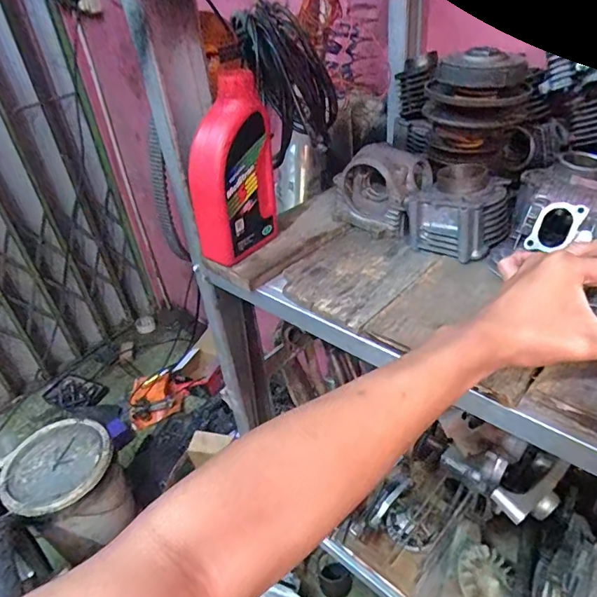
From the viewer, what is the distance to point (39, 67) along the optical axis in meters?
1.404

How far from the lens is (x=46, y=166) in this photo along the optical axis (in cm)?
157.5

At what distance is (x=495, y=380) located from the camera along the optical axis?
44.1 cm

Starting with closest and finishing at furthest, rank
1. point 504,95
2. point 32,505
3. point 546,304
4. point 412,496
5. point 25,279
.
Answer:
point 546,304
point 504,95
point 412,496
point 32,505
point 25,279

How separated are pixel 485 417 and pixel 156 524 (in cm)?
33.5

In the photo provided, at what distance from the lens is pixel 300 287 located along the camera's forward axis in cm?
58.9

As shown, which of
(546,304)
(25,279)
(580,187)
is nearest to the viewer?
(546,304)

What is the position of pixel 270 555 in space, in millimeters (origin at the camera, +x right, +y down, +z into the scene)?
(-16, 150, 273)

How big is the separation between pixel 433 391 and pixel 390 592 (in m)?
0.712

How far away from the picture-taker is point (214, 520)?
26.4 cm

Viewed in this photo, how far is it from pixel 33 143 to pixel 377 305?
4.527 ft

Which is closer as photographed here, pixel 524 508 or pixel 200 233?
pixel 200 233

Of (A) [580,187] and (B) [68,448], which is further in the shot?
(B) [68,448]

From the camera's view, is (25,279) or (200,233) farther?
(25,279)

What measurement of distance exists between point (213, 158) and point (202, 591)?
43.4 centimetres

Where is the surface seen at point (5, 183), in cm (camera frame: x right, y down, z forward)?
(-88.1, -34.4, 140.2)

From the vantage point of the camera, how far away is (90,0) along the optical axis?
1348mm

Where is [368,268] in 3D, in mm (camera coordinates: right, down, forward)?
(93, -39, 618)

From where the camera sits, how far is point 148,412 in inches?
69.79

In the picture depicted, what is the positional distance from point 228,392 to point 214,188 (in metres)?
0.430

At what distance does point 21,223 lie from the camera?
1.594 meters

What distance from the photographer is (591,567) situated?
22.96 inches

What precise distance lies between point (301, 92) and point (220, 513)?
55.9 centimetres
